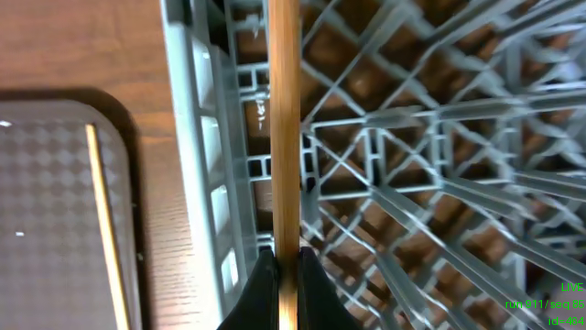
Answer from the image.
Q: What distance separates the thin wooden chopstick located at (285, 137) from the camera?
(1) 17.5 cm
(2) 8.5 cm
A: (2)
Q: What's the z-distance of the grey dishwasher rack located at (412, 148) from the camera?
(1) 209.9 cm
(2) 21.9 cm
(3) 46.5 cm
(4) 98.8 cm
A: (2)
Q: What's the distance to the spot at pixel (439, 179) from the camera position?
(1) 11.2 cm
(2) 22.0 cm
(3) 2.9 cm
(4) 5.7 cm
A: (2)
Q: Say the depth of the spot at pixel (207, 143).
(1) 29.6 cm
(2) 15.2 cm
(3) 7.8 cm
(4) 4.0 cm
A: (2)
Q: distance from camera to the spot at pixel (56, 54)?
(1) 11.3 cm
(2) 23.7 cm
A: (2)
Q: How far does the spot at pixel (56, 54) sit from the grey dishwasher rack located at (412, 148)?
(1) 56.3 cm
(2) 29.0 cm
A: (2)
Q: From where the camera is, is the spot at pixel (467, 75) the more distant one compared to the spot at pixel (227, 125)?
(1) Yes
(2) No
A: (1)
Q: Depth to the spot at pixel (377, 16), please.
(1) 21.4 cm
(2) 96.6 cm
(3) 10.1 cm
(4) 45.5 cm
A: (1)
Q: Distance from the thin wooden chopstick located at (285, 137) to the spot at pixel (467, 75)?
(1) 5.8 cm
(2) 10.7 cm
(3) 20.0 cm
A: (3)
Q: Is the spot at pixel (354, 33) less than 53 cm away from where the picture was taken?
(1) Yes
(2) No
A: (1)
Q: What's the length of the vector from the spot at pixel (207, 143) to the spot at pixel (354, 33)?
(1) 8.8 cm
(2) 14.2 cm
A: (2)
